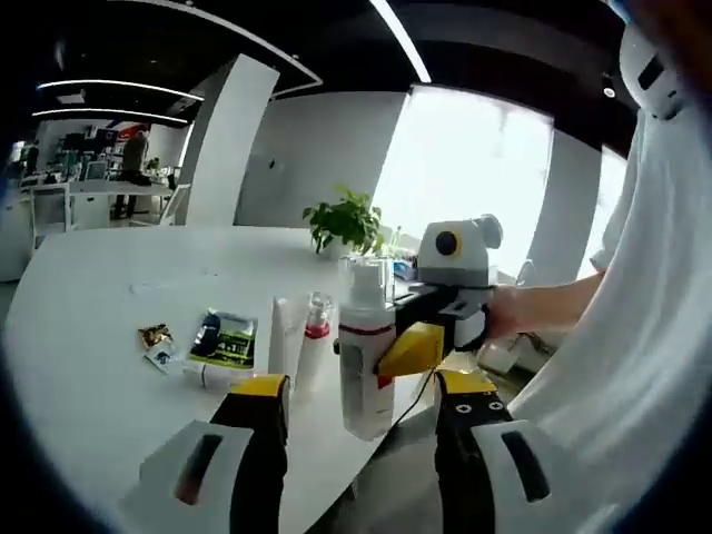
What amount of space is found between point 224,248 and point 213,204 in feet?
7.275

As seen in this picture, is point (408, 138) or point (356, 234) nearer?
point (356, 234)

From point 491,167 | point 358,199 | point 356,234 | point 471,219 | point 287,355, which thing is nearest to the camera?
point 471,219

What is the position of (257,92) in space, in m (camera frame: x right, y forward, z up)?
(-1.319, 2.182, 2.226)

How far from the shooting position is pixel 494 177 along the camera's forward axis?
2.004 m

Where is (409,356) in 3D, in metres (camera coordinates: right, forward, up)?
(0.028, 0.124, -0.050)

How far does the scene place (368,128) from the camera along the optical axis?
2.523 meters

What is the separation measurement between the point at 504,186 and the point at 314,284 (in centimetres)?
218.6

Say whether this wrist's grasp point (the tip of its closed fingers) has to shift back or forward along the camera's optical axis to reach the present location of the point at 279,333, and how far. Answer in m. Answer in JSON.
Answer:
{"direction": "forward", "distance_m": 0.119}

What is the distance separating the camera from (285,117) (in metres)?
3.108

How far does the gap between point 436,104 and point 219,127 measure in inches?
100.56

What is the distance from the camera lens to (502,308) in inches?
8.65

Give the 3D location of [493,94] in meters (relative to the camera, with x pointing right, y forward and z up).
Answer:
(1.464, 1.754, 1.908)

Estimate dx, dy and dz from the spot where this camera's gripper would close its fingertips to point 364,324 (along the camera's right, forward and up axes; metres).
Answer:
(0.005, 0.003, 0.019)

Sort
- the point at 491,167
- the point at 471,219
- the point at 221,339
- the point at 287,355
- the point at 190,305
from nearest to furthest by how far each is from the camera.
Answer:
the point at 471,219
the point at 287,355
the point at 221,339
the point at 190,305
the point at 491,167

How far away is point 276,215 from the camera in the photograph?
325.5cm

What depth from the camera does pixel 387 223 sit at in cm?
261.9

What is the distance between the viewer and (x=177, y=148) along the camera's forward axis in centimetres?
388.5

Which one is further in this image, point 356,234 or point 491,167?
point 491,167

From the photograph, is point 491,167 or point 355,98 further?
point 355,98

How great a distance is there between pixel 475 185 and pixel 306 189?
210.6cm

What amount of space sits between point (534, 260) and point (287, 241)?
219.0 cm

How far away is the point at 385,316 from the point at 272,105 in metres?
4.551

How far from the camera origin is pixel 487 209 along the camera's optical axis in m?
2.089

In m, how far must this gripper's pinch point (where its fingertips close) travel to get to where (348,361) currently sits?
0.010

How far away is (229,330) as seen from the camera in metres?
0.402

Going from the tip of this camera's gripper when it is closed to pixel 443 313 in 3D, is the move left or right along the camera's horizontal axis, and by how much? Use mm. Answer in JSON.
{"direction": "right", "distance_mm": 63}
